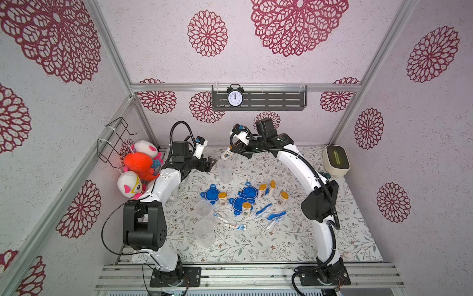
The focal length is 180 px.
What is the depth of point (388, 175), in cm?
81.8
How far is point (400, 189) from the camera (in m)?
0.761
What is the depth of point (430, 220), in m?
0.646
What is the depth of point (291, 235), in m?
0.871
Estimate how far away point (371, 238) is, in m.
0.861
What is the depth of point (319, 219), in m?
0.584
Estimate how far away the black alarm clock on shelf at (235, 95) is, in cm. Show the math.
True size ≈ 12.5 cm
Edges: (235, 83), (235, 107)
Size in the image = 107 - 83 = 24 px
Distance = focal length × true size / size in the image = 180 × 12.5 / 24 = 93.8 cm
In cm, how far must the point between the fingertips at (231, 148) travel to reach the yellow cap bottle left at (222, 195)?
22.9
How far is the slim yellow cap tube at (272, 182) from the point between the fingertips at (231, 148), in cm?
27.1
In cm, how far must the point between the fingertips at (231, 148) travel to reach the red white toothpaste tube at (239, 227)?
37.8
